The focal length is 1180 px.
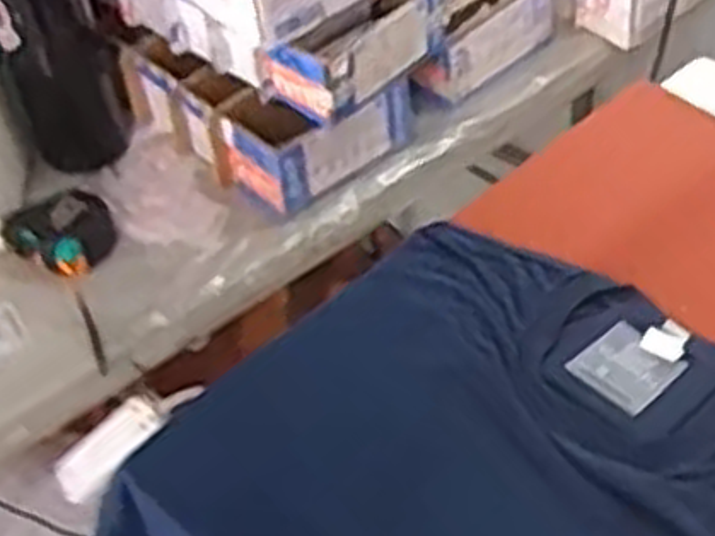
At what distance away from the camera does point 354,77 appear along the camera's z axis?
1048 millimetres

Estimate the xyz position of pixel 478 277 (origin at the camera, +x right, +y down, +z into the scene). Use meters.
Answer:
(0.087, 0.008, 0.835)

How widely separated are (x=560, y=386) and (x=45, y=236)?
0.521m

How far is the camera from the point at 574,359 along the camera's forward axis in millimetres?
780

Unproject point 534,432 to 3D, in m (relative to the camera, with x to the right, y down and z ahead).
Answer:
(0.115, 0.106, 0.746)

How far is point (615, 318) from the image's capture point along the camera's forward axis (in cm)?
80.0

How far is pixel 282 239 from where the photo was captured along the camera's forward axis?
3.650 feet

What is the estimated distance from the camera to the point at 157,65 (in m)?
1.190

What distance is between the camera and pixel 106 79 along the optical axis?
48.45 inches

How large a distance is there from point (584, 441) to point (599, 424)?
1.7 cm

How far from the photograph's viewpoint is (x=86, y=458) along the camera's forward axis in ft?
3.667

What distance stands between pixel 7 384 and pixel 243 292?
21.5cm

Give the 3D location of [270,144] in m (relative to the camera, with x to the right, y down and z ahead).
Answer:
(-0.074, -0.108, 1.113)

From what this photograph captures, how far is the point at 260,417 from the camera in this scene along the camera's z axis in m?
0.774

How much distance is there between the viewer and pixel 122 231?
3.693 feet
